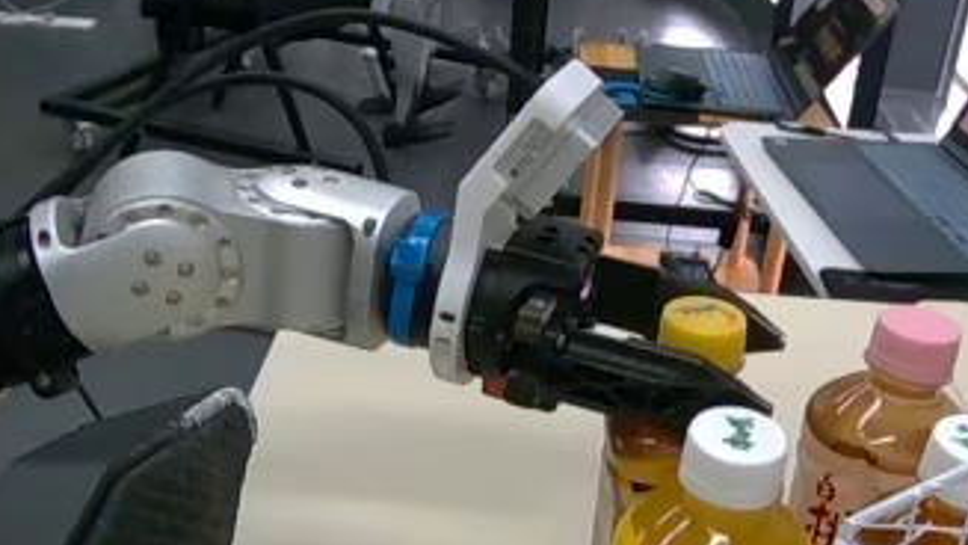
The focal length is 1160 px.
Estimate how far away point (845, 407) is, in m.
0.408
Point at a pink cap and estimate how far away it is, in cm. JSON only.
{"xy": [916, 342], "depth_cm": 38.3}
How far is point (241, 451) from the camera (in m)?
0.100
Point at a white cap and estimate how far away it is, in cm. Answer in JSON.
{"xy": [738, 445], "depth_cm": 32.6}
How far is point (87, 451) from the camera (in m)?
0.079
